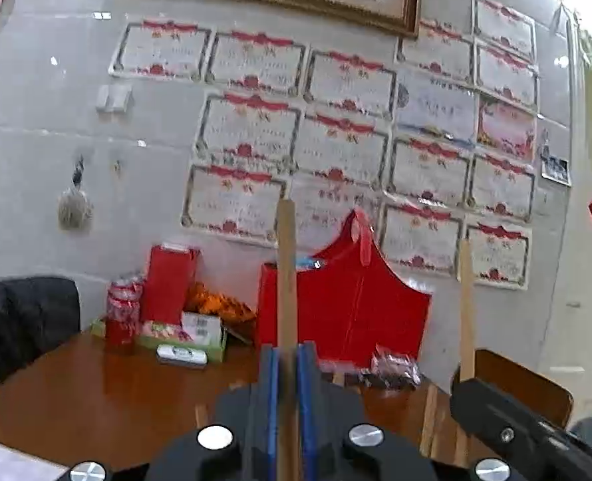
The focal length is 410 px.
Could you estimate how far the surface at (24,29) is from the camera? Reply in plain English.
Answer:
The surface at (24,29) lies at roughly 996mm from the camera.
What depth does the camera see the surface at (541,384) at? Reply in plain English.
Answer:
From the viewpoint of this photo, the surface at (541,384) is 755mm away.
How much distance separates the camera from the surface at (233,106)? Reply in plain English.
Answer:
The camera is separated from the surface at (233,106) by 1096mm.
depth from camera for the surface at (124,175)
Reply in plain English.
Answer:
From the look of it, the surface at (124,175) is 1065mm from the camera.
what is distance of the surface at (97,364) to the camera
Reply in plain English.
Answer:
The distance between the lens and the surface at (97,364) is 651mm.
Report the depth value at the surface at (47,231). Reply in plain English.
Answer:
Looking through the camera, the surface at (47,231) is about 1040mm away.
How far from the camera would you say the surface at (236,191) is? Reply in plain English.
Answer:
Along the camera's viewing axis, the surface at (236,191) is 1105mm out.
